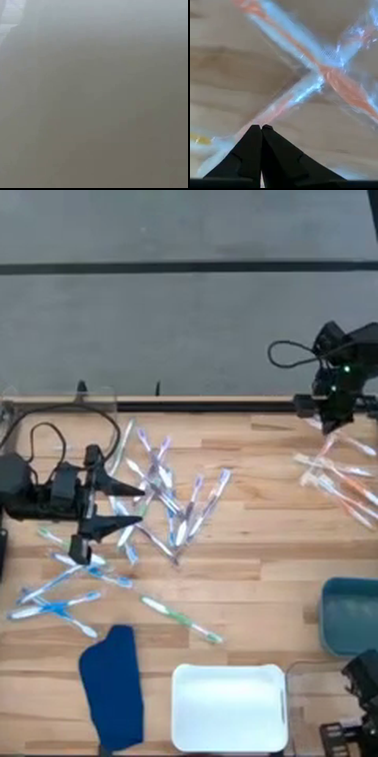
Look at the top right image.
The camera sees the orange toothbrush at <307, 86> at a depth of 16 cm.
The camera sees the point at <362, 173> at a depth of 20 cm.
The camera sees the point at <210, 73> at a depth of 15 cm.
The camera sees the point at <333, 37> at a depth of 14 cm.
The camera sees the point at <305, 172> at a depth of 6 cm.
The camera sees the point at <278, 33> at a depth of 14 cm.
